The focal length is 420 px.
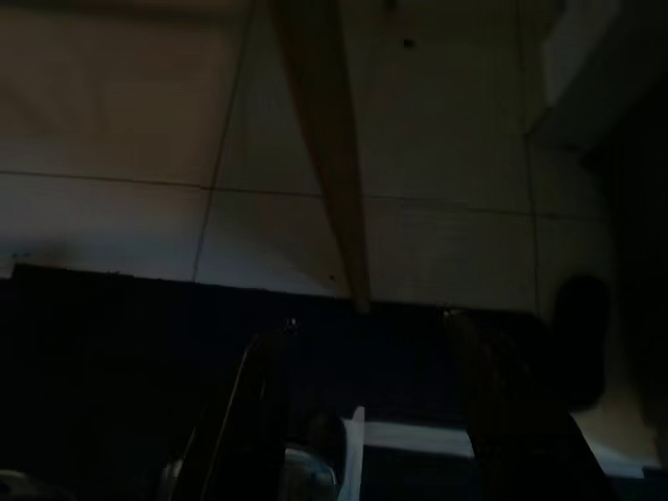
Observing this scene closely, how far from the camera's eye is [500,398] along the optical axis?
77mm

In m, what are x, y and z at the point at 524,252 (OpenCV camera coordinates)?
(0.267, 0.010, 0.589)

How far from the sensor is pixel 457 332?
100 millimetres

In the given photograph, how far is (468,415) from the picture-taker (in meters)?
0.091

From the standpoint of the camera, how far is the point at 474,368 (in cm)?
8.8

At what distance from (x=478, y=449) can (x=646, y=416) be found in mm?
572

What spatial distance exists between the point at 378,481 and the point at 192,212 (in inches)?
17.12

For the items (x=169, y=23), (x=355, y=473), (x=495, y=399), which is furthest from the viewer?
(x=169, y=23)

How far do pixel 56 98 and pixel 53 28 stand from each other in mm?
158

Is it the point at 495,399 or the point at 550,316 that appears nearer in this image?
the point at 495,399

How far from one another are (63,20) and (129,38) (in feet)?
0.476

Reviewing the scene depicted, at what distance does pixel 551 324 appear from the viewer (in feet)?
1.812

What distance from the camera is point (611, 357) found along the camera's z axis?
0.533m

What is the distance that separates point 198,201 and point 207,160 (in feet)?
0.247

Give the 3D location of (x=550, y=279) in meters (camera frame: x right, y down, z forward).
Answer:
(0.296, 0.047, 0.575)

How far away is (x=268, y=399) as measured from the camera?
0.255 ft

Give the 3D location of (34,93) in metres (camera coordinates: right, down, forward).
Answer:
(-0.547, -0.277, 0.772)

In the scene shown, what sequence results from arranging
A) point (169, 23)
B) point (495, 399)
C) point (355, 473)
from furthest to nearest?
1. point (169, 23)
2. point (355, 473)
3. point (495, 399)

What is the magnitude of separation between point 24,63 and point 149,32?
240 mm

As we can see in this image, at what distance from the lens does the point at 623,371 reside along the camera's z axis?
0.527m

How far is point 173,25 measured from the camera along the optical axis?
794 millimetres

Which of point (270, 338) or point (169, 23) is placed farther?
point (169, 23)
